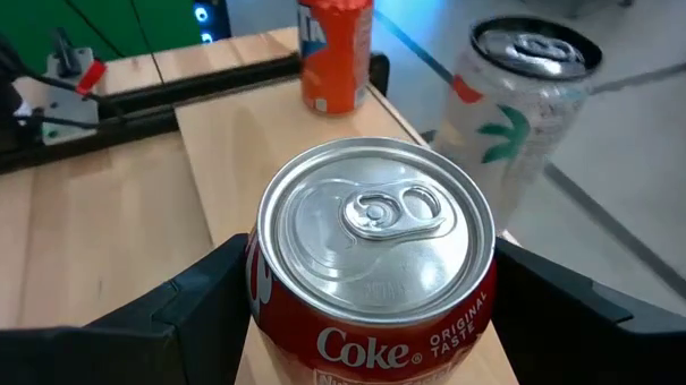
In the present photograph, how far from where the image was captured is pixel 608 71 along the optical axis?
6.825 ft

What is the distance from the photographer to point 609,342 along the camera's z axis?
0.060 m

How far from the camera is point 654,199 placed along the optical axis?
57.35 inches

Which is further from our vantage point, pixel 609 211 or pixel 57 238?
pixel 609 211

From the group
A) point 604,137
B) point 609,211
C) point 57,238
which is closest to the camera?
point 57,238

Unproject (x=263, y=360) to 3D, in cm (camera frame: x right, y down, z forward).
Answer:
(-4.7, 9.9, 21.6)

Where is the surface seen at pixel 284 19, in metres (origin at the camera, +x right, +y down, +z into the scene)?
(-0.395, -1.160, 2.458)

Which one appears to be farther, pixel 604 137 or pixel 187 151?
pixel 604 137

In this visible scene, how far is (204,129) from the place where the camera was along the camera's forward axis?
35.0 centimetres

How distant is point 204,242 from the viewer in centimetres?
31.9

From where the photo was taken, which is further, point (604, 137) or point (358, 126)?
point (604, 137)

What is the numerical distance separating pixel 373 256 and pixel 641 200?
1.808 metres

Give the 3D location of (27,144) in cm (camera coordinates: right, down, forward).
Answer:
(-31.8, -4.8, 36.6)

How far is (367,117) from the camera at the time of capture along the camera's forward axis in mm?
367

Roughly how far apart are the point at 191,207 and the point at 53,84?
21.6 centimetres

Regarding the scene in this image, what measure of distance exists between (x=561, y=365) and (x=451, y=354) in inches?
0.82

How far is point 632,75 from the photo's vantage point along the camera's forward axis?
206.5cm

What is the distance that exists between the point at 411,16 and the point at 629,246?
1.935 metres

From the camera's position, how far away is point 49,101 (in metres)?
0.407

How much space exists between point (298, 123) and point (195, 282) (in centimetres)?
29.7

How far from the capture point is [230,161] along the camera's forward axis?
32.3 centimetres

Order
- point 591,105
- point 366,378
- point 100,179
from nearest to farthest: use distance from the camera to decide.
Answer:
point 366,378 → point 100,179 → point 591,105

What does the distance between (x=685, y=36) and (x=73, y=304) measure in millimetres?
3380
